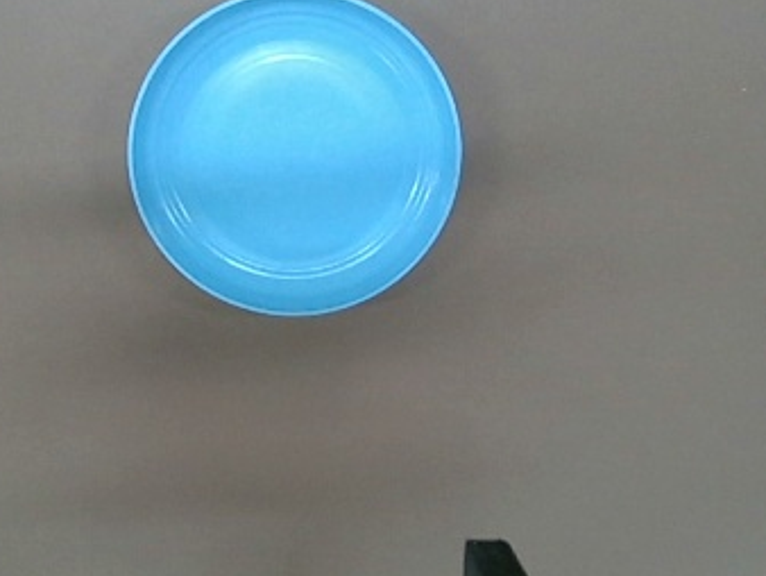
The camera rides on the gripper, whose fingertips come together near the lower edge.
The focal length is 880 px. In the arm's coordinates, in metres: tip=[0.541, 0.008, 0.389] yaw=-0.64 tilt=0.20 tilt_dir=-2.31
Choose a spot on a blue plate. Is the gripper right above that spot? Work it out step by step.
Blue plate: pixel (293, 125)
Going straight down, the gripper lands at: (257, 149)
Error right in the image ~ 0.022 m
Error up in the image ~ 0.014 m
Image right, in the arm's axes = (cos(yaw), sin(yaw)) = (cos(-0.64), sin(-0.64)) = (0.802, -0.597)
Image up, in the arm's axes = (-sin(yaw), cos(yaw)) = (0.597, 0.802)
Move = error right * image right + error up * image up = 0.022 * (0.802, -0.597) + 0.014 * (0.597, 0.802) = (0.026, -0.002) m
New position = tip + move = (0.541, 0.008) + (0.026, -0.002) = (0.567, 0.006) m
Length of the move = sqrt(0.026**2 + (-0.002)**2) = 0.026 m
Lined up (within 0.02 m)? 0.026 >= 0.02, so no
